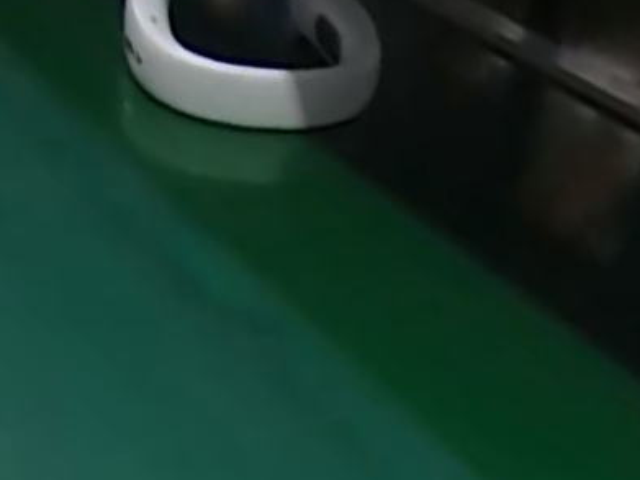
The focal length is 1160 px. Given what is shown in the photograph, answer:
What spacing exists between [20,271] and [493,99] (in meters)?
0.959

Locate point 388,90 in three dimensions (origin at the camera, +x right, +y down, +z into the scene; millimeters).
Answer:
(82, -179, 1383)

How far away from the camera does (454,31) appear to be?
1294 millimetres

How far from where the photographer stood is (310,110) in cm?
83.5

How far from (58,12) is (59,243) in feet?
1.718

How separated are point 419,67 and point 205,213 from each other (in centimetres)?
61.4

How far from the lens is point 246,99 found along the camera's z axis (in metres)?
0.802

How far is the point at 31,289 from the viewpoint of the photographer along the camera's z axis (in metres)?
0.592

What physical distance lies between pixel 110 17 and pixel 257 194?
29.4cm

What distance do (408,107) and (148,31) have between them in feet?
2.316

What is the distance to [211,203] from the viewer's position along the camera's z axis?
0.793m

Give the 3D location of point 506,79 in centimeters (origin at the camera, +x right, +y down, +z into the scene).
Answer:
(23.0, -19.8, 142.8)

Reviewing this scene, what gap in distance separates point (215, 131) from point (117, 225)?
0.158 meters

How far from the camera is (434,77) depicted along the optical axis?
4.537 ft

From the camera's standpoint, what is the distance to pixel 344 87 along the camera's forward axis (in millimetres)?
818

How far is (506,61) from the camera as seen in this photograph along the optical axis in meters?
1.389

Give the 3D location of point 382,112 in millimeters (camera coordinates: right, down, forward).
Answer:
(77, -159, 1435)

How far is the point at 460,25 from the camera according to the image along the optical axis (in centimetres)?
127.1
